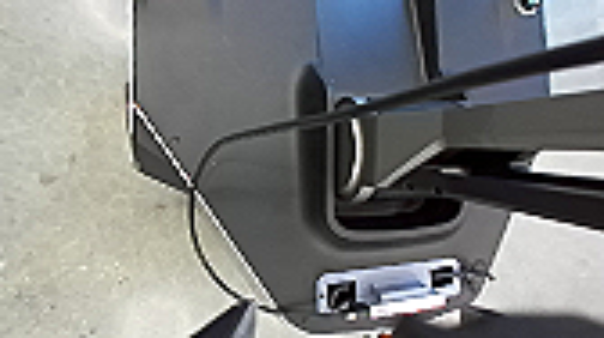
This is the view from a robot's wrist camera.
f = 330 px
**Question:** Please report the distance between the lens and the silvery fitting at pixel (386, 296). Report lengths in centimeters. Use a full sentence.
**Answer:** In camera coordinates, the silvery fitting at pixel (386, 296) has a depth of 43.9 centimeters.

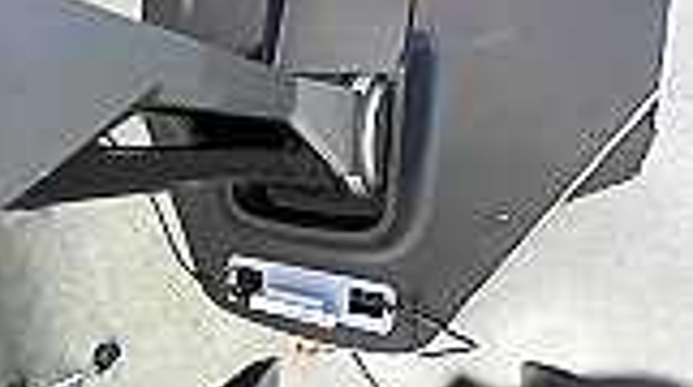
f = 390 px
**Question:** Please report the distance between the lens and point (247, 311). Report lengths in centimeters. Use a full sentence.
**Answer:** In camera coordinates, point (247, 311) has a depth of 50.7 centimeters.

